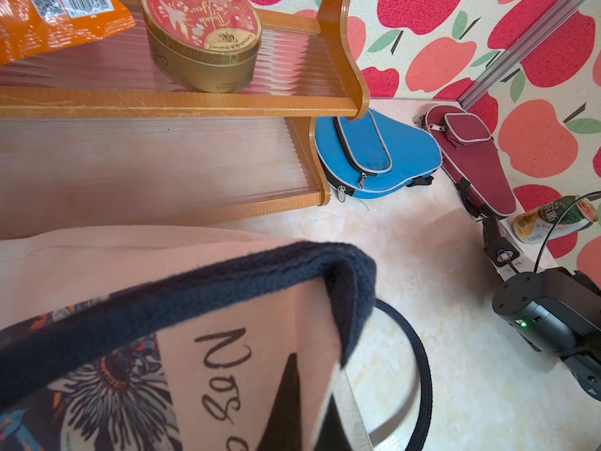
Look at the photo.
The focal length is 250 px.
The estimated depth of pixel (496, 132) from the camera is 69.6 cm.
From the lens, pixel (344, 239) is about 40.3 cm away.
The depth of pixel (431, 329) is 39.4 cm.
